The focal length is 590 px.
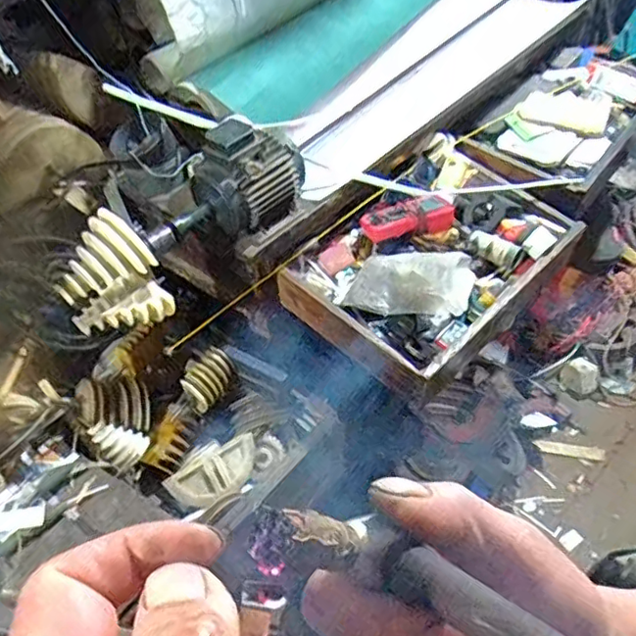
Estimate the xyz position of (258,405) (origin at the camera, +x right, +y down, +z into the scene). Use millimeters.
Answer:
(-117, 175, 1171)

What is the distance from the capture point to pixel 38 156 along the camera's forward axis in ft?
3.669

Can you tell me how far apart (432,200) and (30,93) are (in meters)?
0.792

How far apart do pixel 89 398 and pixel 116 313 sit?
0.830ft

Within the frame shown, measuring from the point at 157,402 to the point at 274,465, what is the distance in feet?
0.832

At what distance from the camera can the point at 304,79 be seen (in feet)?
4.200

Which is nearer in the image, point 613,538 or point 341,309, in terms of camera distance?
point 341,309

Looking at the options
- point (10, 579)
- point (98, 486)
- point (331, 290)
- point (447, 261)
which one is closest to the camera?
point (10, 579)

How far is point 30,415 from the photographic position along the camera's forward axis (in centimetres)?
105.7

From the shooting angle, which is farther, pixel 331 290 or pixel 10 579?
pixel 331 290

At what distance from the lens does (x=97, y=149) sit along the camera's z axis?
1.173 m

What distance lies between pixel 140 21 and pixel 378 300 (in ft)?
2.418

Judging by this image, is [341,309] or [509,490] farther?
[509,490]

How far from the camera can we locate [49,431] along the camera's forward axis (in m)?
1.067

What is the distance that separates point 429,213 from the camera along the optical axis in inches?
46.69

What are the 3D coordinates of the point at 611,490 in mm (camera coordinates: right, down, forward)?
(804, 474, 1573)

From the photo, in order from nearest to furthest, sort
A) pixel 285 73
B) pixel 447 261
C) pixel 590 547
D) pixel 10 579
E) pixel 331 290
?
pixel 10 579
pixel 447 261
pixel 331 290
pixel 285 73
pixel 590 547

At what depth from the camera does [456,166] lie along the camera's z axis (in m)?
1.311

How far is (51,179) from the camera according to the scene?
3.728 feet

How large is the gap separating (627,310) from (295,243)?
129.7 cm

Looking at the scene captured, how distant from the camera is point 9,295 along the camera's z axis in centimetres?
110.5

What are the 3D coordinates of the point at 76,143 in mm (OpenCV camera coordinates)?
(-452, -326, 1154)

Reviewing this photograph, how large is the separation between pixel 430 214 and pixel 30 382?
0.873m
